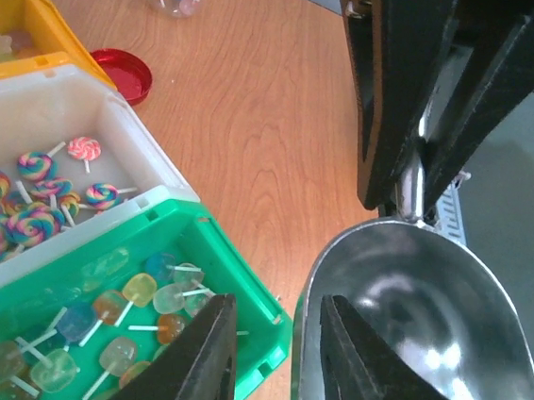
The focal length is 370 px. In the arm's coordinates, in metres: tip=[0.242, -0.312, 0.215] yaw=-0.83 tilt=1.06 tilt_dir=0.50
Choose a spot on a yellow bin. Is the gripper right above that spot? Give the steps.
Yellow bin: pixel (11, 4)
Where the gripper would land: (280, 318)
Error right in the picture ≈ -0.178 m
Error up in the picture ≈ 0.271 m
Picture right, in the arm's axes = (cos(yaw), sin(yaw)) = (cos(-0.83), sin(-0.83)) = (0.675, -0.738)
Picture up, in the arm's axes = (-sin(yaw), cos(yaw)) = (0.738, 0.675)
Move = error right * picture right + error up * picture up = -0.178 * (0.675, -0.738) + 0.271 * (0.738, 0.675) = (0.080, 0.314) m
Goal = tip + move = (0.242, -0.312) + (0.080, 0.314) = (0.322, 0.002) m
Length of the move = sqrt(0.080^2 + 0.314^2) = 0.324 m
Lined up (within 0.02 m)? 0.324 >= 0.02, so no
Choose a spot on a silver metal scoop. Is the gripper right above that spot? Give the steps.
Silver metal scoop: pixel (420, 288)
Where the gripper would land: (280, 318)
Error right in the picture ≈ 0.047 m
Error up in the picture ≈ 0.013 m
Picture right, in the arm's axes = (cos(yaw), sin(yaw)) = (cos(-0.83), sin(-0.83)) = (0.675, -0.738)
Picture up, in the arm's axes = (-sin(yaw), cos(yaw)) = (0.738, 0.675)
Move = error right * picture right + error up * picture up = 0.047 * (0.675, -0.738) + 0.013 * (0.738, 0.675) = (0.041, -0.026) m
Goal = tip + move = (0.242, -0.312) + (0.041, -0.026) = (0.283, -0.338) m
Length of the move = sqrt(0.041^2 + (-0.026)^2) = 0.049 m
Lined up (within 0.02 m)? 0.049 >= 0.02, so no
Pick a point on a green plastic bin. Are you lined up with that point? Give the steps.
Green plastic bin: pixel (181, 228)
Where the gripper would land: (280, 318)
Error right in the picture ≈ -0.007 m
Error up in the picture ≈ 0.100 m
Picture right, in the arm's axes = (cos(yaw), sin(yaw)) = (cos(-0.83), sin(-0.83)) = (0.675, -0.738)
Picture up, in the arm's axes = (-sin(yaw), cos(yaw)) = (0.738, 0.675)
Move = error right * picture right + error up * picture up = -0.007 * (0.675, -0.738) + 0.100 * (0.738, 0.675) = (0.069, 0.073) m
Goal = tip + move = (0.242, -0.312) + (0.069, 0.073) = (0.311, -0.239) m
Length of the move = sqrt(0.069^2 + 0.073^2) = 0.100 m
Lined up (within 0.02 m)? 0.100 >= 0.02, so no
